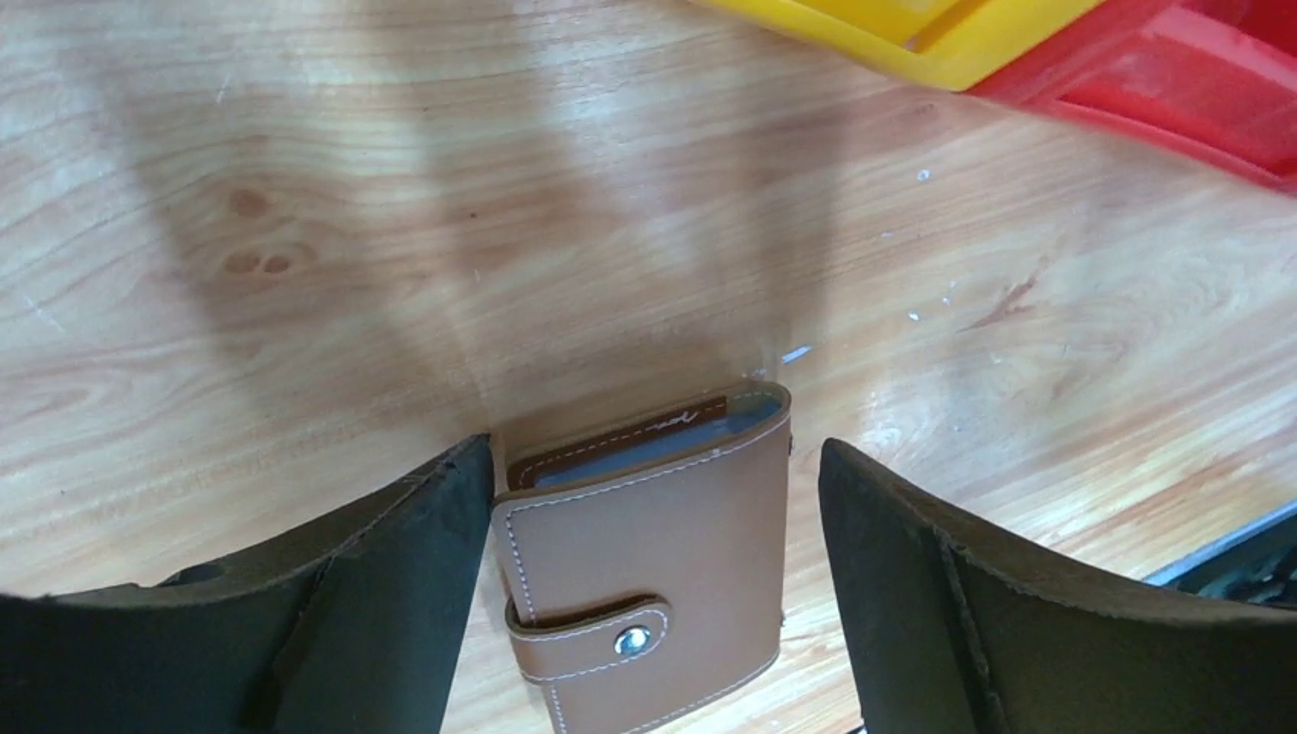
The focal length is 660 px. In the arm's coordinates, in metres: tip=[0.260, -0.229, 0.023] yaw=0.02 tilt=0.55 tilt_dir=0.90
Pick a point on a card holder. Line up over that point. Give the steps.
Card holder: pixel (641, 511)
Going straight down, the gripper lands at: (637, 426)
Error right in the picture ≈ -0.003 m
Error up in the picture ≈ -0.016 m
Picture right, in the arm's axes = (cos(yaw), sin(yaw)) = (cos(0.02), sin(0.02)) = (1.000, 0.020)
Picture up, in the arm's axes = (-sin(yaw), cos(yaw)) = (-0.020, 1.000)
Move = error right · picture right + error up · picture up = -0.003 · (1.000, 0.020) + (-0.016) · (-0.020, 1.000) = (-0.003, -0.016) m
Target = tip + move = (0.260, -0.229) + (-0.003, -0.016) = (0.257, -0.245) m
Length of the move = √((-0.003)² + (-0.016)²) = 0.016 m
Already lined up (within 0.02 m)? 0.016 < 0.02, so yes
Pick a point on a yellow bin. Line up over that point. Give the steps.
Yellow bin: pixel (938, 42)
Going straight down, the gripper lands at: (637, 426)
Error right in the picture ≈ 0.038 m
Error up in the picture ≈ 0.084 m
Picture right, in the arm's axes = (cos(yaw), sin(yaw)) = (cos(0.02), sin(0.02)) = (1.000, 0.020)
Picture up, in the arm's axes = (-sin(yaw), cos(yaw)) = (-0.020, 1.000)
Move = error right · picture right + error up · picture up = 0.038 · (1.000, 0.020) + 0.084 · (-0.020, 1.000) = (0.036, 0.085) m
Target = tip + move = (0.260, -0.229) + (0.036, 0.085) = (0.296, -0.144) m
Length of the move = √(0.036² + 0.085²) = 0.092 m
Already lined up (within 0.02 m)? 0.092 ≥ 0.02, so no
